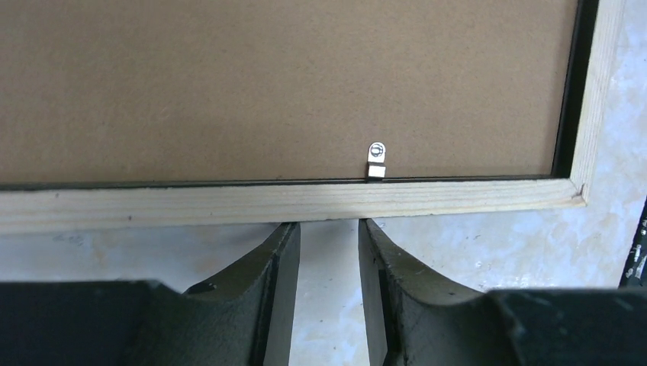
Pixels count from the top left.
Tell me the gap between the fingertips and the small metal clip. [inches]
Around 1.3 in
